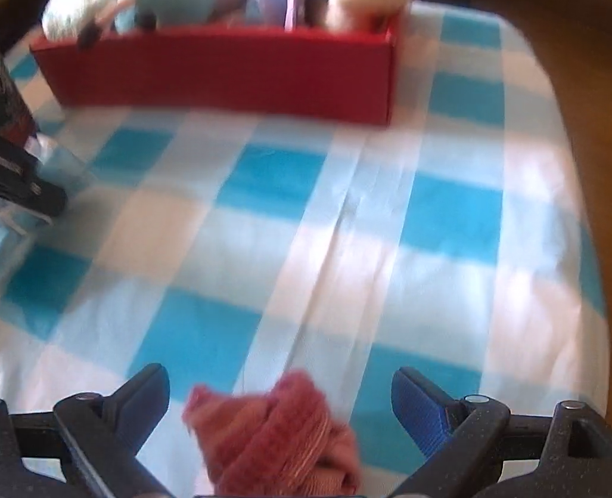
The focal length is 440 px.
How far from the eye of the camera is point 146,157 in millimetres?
285

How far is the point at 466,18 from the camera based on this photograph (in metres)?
0.36

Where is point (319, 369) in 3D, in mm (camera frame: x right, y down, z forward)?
(6, 55, 198)

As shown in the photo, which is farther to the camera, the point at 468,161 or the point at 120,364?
the point at 468,161

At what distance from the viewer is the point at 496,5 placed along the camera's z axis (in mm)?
911

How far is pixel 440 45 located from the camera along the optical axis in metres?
0.34

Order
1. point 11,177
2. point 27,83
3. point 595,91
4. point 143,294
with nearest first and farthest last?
point 11,177 → point 143,294 → point 27,83 → point 595,91

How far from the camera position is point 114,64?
0.28 meters

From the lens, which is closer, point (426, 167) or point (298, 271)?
point (298, 271)

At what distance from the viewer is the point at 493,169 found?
0.26 meters

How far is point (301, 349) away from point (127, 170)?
17.2cm

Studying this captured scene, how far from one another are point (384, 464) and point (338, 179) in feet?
0.52

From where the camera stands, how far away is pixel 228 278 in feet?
0.75

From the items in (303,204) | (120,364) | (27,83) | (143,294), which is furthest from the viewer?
(27,83)

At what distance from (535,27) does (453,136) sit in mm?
866

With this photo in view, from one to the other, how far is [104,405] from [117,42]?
0.27 metres

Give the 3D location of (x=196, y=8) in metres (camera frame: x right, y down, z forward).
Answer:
(-0.078, -0.179, 0.288)

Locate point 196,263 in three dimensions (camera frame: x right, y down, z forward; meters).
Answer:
(-0.058, 0.008, 0.234)

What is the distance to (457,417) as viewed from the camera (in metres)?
0.09

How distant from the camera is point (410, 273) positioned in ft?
0.73

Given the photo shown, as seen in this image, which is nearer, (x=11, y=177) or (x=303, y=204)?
(x=11, y=177)

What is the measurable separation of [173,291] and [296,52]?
0.15 metres

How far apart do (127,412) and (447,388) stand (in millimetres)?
144
